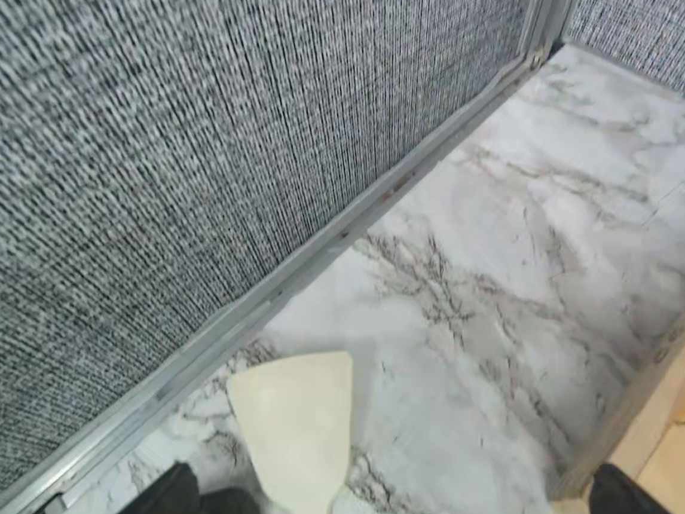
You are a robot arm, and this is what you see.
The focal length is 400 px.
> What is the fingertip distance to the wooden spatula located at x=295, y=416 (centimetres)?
14.2 cm
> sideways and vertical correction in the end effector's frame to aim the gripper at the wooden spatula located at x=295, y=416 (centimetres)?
left: 5.0 cm and down: 8.9 cm
